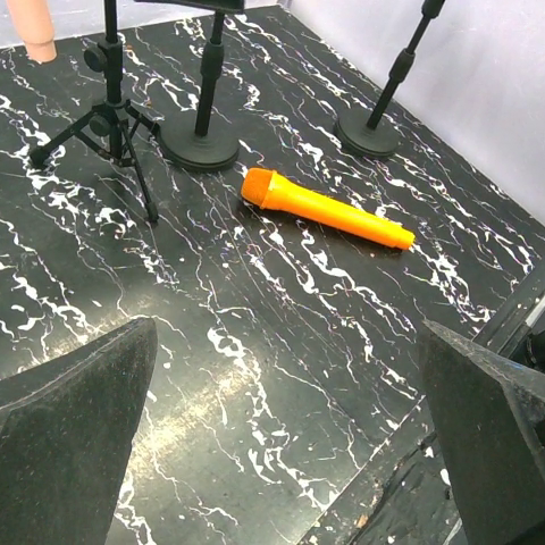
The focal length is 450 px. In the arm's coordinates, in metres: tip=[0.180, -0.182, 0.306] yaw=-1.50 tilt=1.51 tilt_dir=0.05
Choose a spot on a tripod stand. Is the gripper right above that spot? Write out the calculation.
Tripod stand: pixel (109, 116)
Where the gripper would land: (185, 490)
Offset right in the image ≈ -0.137 m
Offset up in the image ≈ 0.336 m
Image right, in the arm's axes = (cos(yaw), sin(yaw)) = (cos(-1.50), sin(-1.50)) = (0.071, -0.997)
Image up, in the arm's axes = (-sin(yaw), cos(yaw)) = (0.997, 0.071)
Move = offset right × image right + offset up × image up = -0.137 × (0.071, -0.997) + 0.336 × (0.997, 0.071) = (0.325, 0.160) m
Target = tip + move = (0.180, -0.182) + (0.325, 0.160) = (0.505, -0.022) m
Length of the move = √(0.325² + 0.160²) = 0.362 m
Lined up (within 0.02 m)? 0.362 ≥ 0.02, so no
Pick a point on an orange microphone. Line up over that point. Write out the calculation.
Orange microphone: pixel (266, 187)
Where the gripper would land: (185, 490)
Offset right in the image ≈ 0.045 m
Offset up in the image ≈ 0.330 m
Image right, in the arm's axes = (cos(yaw), sin(yaw)) = (cos(-1.50), sin(-1.50)) = (0.071, -0.997)
Image up, in the arm's axes = (-sin(yaw), cos(yaw)) = (0.997, 0.071)
Move = offset right × image right + offset up × image up = 0.045 × (0.071, -0.997) + 0.330 × (0.997, 0.071) = (0.332, -0.021) m
Target = tip + move = (0.180, -0.182) + (0.332, -0.021) = (0.512, -0.203) m
Length of the move = √(0.332² + (-0.021)²) = 0.333 m
Lined up to begin with (within 0.02 m)? 0.333 ≥ 0.02, so no
